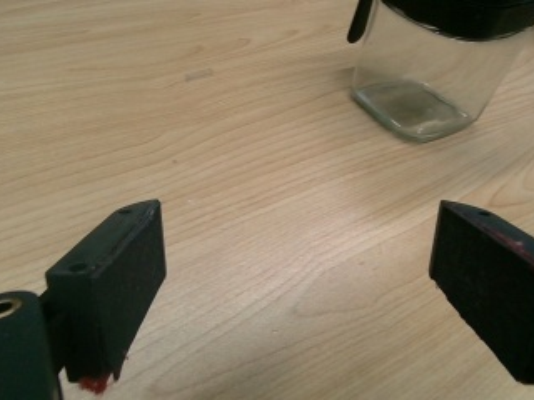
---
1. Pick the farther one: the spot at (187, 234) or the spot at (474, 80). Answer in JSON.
{"value": "spot at (474, 80)"}
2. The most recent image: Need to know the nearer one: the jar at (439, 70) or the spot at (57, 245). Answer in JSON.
{"value": "spot at (57, 245)"}
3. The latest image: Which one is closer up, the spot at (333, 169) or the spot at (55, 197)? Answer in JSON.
{"value": "spot at (55, 197)"}
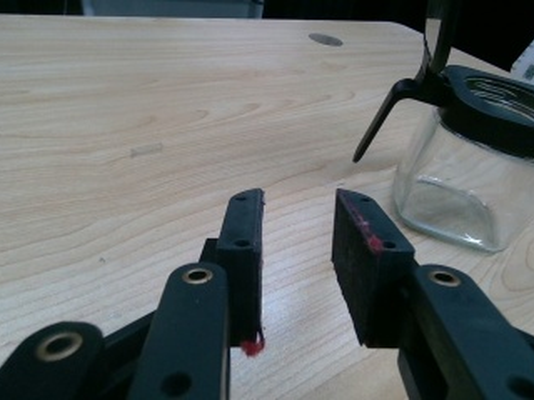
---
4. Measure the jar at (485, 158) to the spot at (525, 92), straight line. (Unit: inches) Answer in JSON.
{"value_in": 2.6}
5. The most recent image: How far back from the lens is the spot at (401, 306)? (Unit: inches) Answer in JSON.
{"value_in": 2.9}
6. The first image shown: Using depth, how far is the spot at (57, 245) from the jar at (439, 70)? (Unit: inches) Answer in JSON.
{"value_in": 8.6}
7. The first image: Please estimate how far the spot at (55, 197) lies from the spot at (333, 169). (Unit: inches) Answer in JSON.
{"value_in": 5.7}
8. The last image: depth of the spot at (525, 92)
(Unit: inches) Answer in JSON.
{"value_in": 8.4}
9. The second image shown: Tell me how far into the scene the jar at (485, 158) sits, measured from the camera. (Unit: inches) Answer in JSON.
{"value_in": 7.2}
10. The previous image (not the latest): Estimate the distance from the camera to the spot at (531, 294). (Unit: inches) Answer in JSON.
{"value_in": 2.6}
